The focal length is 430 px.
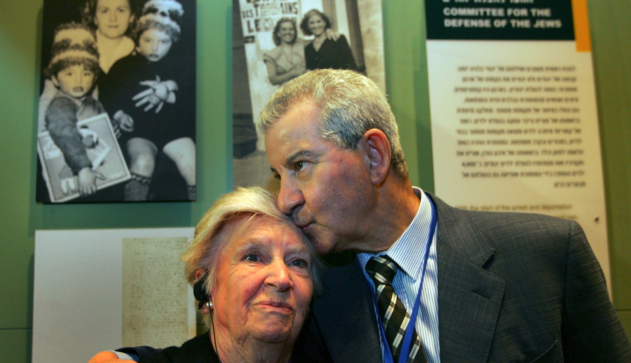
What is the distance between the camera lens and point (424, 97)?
2312 millimetres

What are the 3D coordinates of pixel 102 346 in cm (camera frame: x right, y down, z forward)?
(-100, 78, 202)

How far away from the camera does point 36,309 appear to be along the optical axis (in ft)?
6.61

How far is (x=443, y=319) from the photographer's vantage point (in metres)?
1.46

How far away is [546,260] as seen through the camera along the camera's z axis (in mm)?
1528

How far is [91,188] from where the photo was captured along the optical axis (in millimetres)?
2084

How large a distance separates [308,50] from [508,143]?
1163mm

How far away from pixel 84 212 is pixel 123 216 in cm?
19

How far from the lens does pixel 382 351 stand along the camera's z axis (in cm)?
153

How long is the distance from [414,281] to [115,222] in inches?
57.7

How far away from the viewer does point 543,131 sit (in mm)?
2299

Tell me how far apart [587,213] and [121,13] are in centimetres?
262

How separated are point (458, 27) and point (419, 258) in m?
1.39

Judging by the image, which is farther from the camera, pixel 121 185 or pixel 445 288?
pixel 121 185

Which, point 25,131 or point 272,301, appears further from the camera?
point 25,131

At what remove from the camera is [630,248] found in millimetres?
2303

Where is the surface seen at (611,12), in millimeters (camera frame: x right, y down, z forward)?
(1669, -953, 2420)

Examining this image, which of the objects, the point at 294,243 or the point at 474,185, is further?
the point at 474,185

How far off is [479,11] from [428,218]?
134 centimetres

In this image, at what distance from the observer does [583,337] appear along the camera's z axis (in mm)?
1509

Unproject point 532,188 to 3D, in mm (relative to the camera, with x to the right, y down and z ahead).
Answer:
(1148, 37, 2264)
